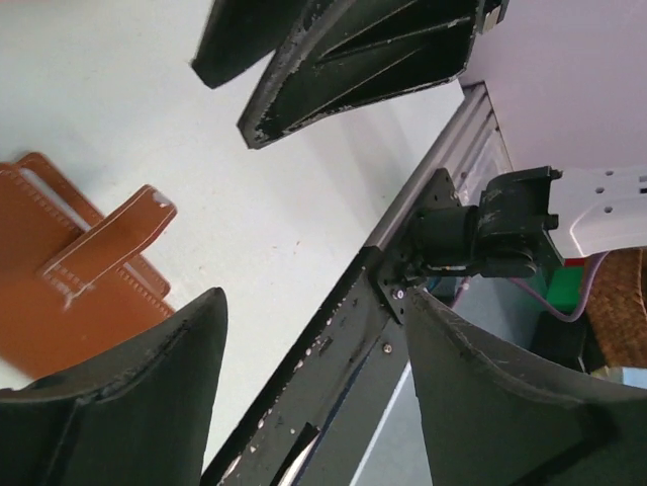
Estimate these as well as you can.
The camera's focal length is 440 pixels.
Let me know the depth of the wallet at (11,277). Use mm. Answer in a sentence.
The wallet at (11,277) sits 182mm from the camera.
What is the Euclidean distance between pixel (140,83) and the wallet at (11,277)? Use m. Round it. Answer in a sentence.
Between pixel (140,83) and the wallet at (11,277), the distance is 0.14m.
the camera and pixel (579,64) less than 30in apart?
yes
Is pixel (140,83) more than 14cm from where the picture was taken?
yes
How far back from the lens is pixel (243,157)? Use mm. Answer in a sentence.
Looking through the camera, pixel (243,157) is about 318mm away.
